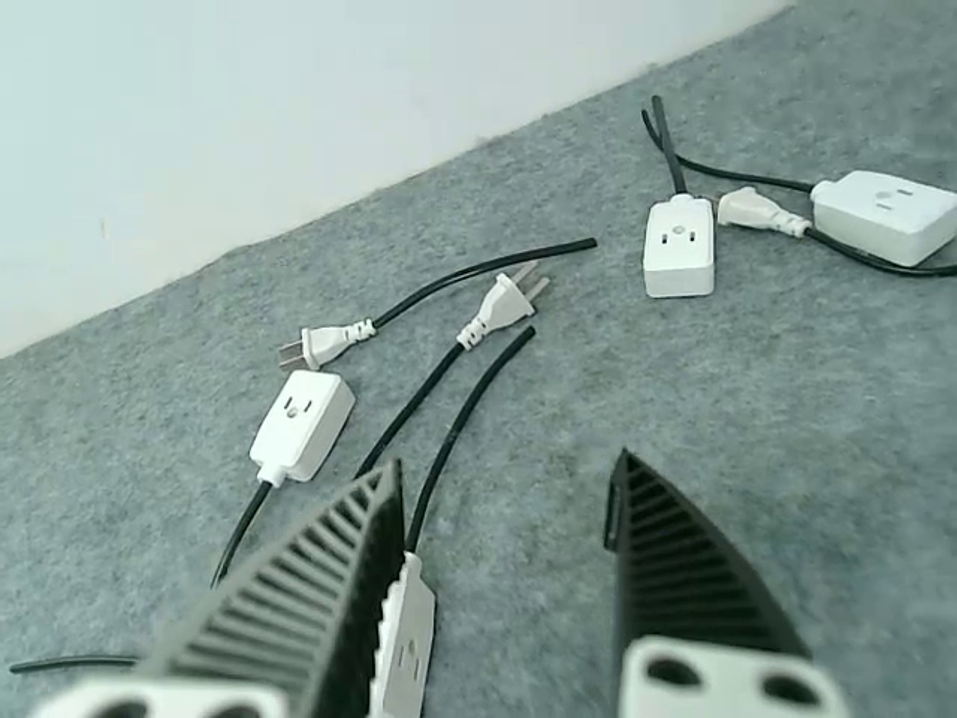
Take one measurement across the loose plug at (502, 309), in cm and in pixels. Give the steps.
Physical size ≈ 2.0 cm
Endpoints: (491, 289), (511, 324)
Size in the image = √((511 − 491)² + (324 − 289)²) = 40 px
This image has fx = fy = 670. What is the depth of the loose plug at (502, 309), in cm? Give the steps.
Distance from the camera = focal length × physical size ÷ size in the image = 670 × 2.0 ÷ 40 = 33.5 cm
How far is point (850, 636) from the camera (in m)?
0.200
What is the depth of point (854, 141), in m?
0.347
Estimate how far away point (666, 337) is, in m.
0.298
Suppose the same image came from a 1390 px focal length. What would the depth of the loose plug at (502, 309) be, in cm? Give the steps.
Distance from the camera = focal length × physical size ÷ size in the image = 1390 × 2.0 ÷ 40 = 69.5 cm
